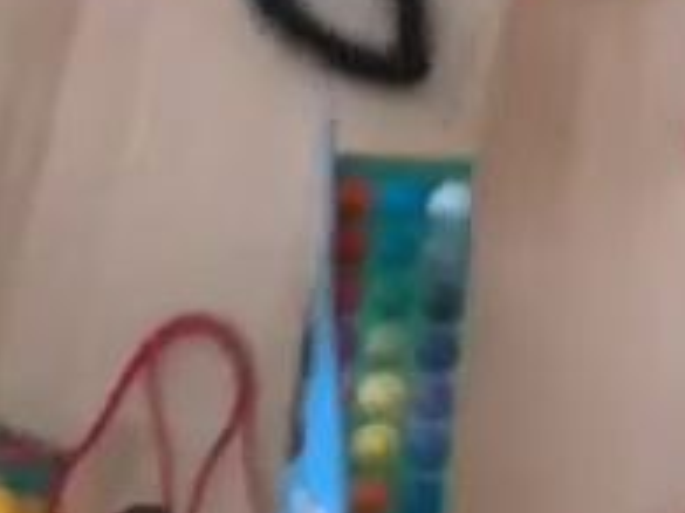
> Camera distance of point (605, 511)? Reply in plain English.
266 millimetres or so.
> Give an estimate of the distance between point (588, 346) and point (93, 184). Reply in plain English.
Around 132 millimetres.
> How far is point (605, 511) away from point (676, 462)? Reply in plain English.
I'd say 21 millimetres.
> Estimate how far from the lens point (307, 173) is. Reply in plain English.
Roughly 291 millimetres from the viewpoint.
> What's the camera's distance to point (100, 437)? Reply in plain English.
It's roughly 280 millimetres from the lens.
